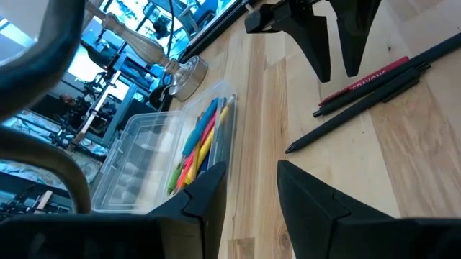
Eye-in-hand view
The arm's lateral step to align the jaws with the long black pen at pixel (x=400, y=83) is 5.2 inches right.
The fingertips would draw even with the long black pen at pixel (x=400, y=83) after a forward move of 4.1 inches.
